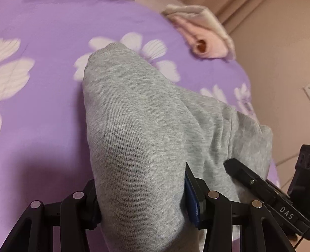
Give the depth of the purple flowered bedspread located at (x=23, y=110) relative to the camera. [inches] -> 5
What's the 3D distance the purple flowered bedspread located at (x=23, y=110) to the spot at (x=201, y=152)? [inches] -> 8
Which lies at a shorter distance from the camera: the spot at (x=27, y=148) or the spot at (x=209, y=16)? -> spot at (x=27, y=148)
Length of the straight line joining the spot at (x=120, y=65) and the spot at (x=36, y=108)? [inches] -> 5
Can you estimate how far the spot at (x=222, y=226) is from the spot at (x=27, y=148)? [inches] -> 7
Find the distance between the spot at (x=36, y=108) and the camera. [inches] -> 6
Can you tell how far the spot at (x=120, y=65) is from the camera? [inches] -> 5
